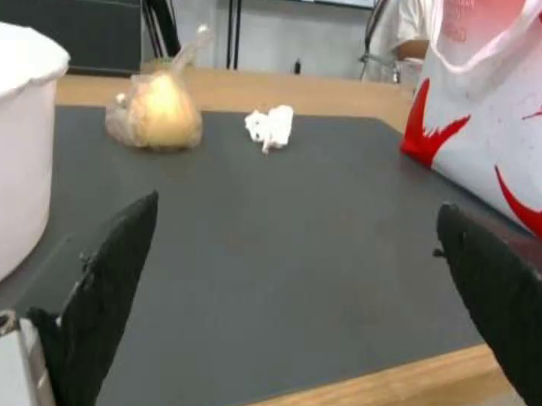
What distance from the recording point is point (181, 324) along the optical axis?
0.216m

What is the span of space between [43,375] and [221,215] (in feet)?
0.802

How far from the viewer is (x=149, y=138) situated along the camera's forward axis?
0.385 metres

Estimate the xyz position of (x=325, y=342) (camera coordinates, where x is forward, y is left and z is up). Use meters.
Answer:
(0.219, -0.033, -0.063)

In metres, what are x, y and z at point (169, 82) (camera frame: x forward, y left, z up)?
(0.397, 0.110, 0.098)

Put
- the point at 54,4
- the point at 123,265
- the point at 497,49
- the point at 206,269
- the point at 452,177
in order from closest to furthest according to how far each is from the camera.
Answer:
the point at 123,265
the point at 206,269
the point at 497,49
the point at 452,177
the point at 54,4

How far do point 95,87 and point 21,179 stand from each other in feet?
1.233

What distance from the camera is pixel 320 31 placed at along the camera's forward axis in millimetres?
3430

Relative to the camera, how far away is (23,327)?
0.074 metres

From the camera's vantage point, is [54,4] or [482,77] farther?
[54,4]

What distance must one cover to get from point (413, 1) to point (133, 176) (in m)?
2.267

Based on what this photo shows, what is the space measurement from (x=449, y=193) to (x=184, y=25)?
2.874m

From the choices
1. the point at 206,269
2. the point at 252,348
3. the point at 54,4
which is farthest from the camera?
the point at 54,4

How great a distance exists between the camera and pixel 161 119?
0.382 metres

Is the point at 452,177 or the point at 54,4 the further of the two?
the point at 54,4

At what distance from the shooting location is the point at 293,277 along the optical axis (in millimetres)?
265

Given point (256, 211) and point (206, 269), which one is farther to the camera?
point (256, 211)

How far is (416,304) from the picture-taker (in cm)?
25.8

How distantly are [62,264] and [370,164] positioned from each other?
0.417 metres

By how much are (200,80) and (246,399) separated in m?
0.576

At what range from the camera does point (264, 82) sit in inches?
29.14

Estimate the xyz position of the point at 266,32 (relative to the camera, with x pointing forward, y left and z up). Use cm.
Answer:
(322.7, 3.9, 111.5)

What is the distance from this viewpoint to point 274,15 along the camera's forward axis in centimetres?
320.5
